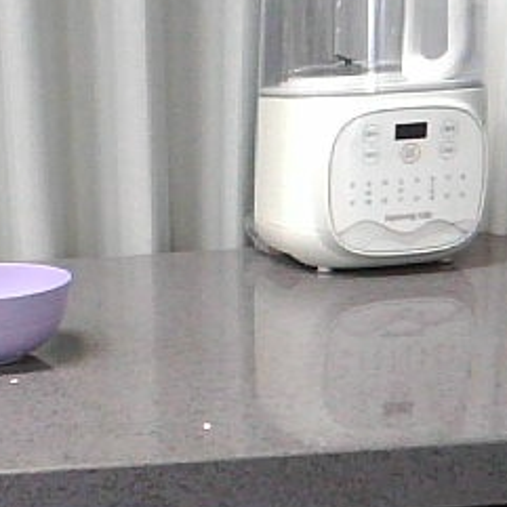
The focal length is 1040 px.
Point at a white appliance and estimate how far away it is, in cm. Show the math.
Position in the image: (369, 112)
Edge pixels: (259, 100), (482, 100)
Size in pixels = 482 - 259 = 223 px
Real size ≈ 20.4 cm
Distance from the camera = focal length × real size / size in pixels = 1040 × 20.4 / 223 = 95.1 cm
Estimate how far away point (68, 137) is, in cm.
114.5
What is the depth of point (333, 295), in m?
0.91
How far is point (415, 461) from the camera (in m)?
0.57
